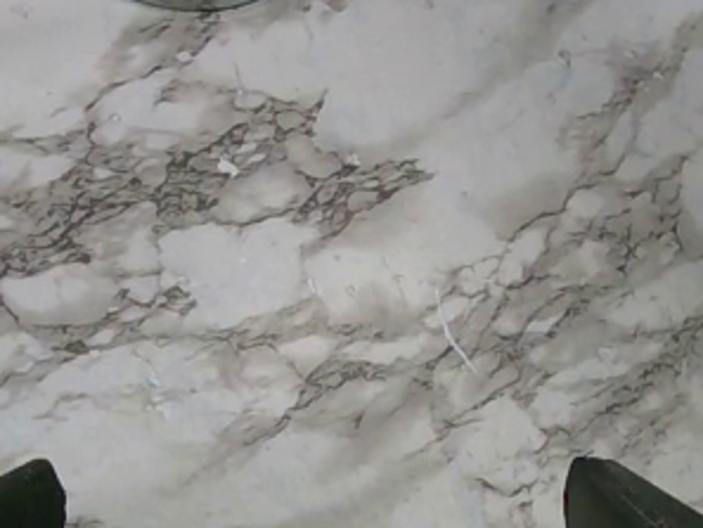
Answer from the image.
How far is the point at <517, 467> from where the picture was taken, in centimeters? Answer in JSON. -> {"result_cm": 39.1}
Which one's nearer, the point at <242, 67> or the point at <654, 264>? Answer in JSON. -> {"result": "point at <242, 67>"}
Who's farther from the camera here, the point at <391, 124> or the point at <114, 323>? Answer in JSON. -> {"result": "point at <391, 124>"}
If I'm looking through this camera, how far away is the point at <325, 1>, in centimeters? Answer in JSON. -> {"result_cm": 41.1}
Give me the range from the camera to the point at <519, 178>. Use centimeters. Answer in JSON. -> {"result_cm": 42.9}
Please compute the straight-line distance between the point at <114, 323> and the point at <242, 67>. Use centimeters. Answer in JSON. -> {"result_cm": 11.9}
